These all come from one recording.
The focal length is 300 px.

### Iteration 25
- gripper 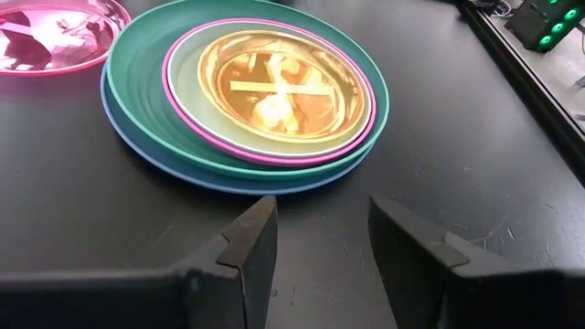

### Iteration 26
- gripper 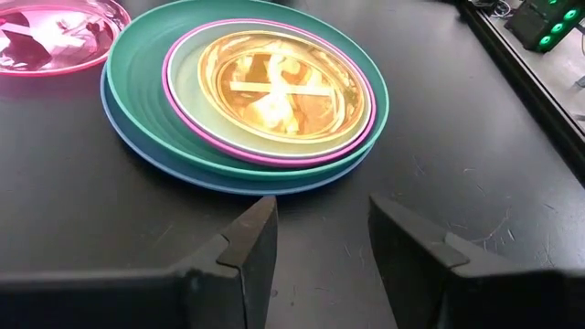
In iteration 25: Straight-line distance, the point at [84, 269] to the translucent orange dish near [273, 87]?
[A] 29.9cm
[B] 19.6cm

[B]

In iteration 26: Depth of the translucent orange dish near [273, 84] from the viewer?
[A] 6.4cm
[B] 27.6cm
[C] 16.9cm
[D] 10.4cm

[B]

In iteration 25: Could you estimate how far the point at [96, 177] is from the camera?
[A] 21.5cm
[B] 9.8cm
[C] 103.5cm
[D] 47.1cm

[A]

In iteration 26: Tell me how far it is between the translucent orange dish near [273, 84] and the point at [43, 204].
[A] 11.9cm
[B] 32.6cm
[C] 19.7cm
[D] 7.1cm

[C]

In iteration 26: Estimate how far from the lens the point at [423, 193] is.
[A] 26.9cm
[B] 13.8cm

[A]

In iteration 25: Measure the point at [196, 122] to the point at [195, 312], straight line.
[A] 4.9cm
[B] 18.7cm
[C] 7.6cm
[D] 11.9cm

[B]

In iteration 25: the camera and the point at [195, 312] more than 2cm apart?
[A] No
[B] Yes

[B]

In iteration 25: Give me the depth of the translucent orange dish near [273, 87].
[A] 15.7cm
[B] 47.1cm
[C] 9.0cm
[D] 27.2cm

[D]

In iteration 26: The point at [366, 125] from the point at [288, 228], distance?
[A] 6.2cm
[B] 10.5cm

[B]

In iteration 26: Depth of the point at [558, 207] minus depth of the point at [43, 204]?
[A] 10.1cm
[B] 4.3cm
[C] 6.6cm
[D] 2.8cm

[A]

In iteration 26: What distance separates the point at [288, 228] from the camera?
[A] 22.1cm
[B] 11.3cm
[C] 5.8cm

[A]

